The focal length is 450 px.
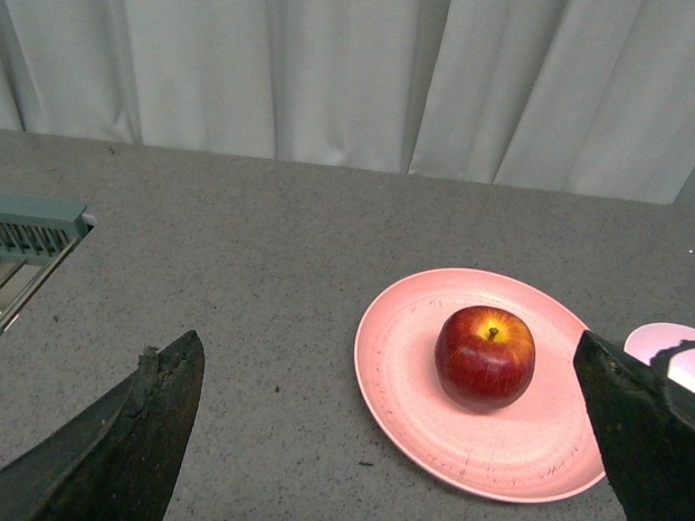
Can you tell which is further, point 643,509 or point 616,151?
point 616,151

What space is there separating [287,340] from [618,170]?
54.2cm

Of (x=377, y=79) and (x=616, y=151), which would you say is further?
(x=616, y=151)

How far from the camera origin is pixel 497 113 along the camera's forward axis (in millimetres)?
607

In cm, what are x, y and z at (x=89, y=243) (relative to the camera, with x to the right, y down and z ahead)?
(-29.5, -2.0, 50.4)

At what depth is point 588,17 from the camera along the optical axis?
1.663 ft

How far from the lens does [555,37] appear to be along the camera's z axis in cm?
52.0

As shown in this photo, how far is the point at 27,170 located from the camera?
606 mm

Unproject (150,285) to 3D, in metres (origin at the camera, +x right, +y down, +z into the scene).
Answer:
(-0.205, 0.026, 0.460)

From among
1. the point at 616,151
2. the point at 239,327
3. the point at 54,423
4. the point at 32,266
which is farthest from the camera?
the point at 616,151

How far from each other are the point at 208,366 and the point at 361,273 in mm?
192

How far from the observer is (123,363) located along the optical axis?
1.264 ft

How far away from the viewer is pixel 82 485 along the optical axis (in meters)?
0.061

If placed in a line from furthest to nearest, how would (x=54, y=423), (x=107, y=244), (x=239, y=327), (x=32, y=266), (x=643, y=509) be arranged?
1. (x=32, y=266)
2. (x=107, y=244)
3. (x=239, y=327)
4. (x=54, y=423)
5. (x=643, y=509)

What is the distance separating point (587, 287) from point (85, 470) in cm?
55.0

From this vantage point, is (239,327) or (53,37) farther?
(53,37)

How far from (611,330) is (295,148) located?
18.74 inches

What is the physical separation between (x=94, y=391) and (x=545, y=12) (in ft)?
2.025

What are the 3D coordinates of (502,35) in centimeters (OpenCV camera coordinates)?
(18.7, -27.3, 54.0)

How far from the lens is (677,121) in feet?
1.926

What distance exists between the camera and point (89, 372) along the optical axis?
0.376 meters

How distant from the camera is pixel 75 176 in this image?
0.605 m

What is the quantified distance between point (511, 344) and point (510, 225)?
0.978 ft
